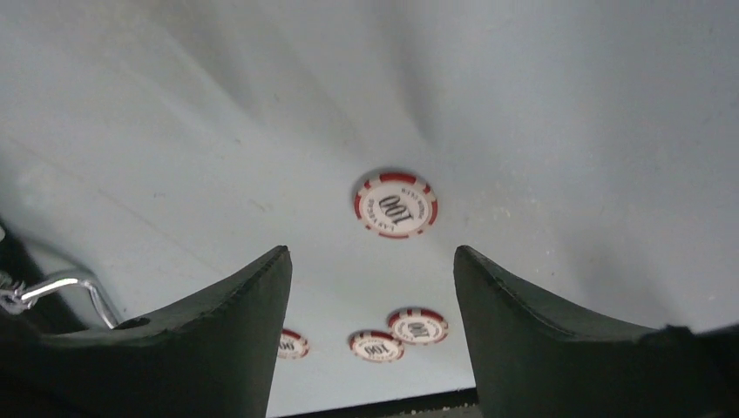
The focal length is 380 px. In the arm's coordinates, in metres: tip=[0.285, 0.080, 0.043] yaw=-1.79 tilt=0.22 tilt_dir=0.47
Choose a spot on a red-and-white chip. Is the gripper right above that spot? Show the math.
Red-and-white chip: pixel (396, 206)
Where the gripper would land: (383, 193)
Error right in the image ≈ 0.007 m
Error up in the image ≈ -0.008 m
Image right, in the arm's axes = (cos(yaw), sin(yaw)) = (cos(-1.79), sin(-1.79)) = (-0.217, -0.976)
Image up, in the arm's axes = (-sin(yaw), cos(yaw)) = (0.976, -0.217)
Move = error right × image right + error up × image up = 0.007 × (-0.217, -0.976) + (-0.008) × (0.976, -0.217) = (-0.009, -0.005) m
New position = tip + move = (0.285, 0.080) + (-0.009, -0.005) = (0.276, 0.075) m
Length of the move = √((-0.009)² + (-0.005)²) = 0.010 m
Lined up (within 0.02 m)? 0.010 < 0.02, so yes
